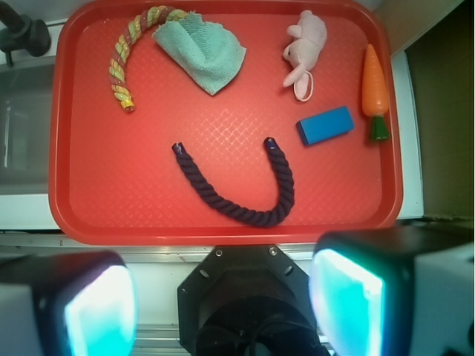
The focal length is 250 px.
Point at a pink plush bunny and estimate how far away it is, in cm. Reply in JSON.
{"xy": [304, 48], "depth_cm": 27.2}
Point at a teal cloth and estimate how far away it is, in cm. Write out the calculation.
Pixel: (202, 50)
Edges: (177, 20), (233, 77)
Size in the image = √((233 − 177)² + (77 − 20)²) = 80 px
Actual size ≈ 9.3 cm
Distance = focal length × actual size ÷ size in the image = 250 × 9.3 ÷ 80 = 29.1 cm
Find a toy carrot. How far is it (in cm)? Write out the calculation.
Pixel: (374, 85)
Edges: (361, 93), (387, 92)
Size in the image = √((387 − 361)² + (93 − 92)²) = 26 px
Actual size ≈ 2.9 cm
Distance = focal length × actual size ÷ size in the image = 250 × 2.9 ÷ 26 = 27.9 cm
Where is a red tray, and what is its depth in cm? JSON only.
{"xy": [223, 215], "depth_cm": 28.4}
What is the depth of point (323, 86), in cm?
30.1
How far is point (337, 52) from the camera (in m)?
0.306
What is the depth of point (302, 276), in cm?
26.4
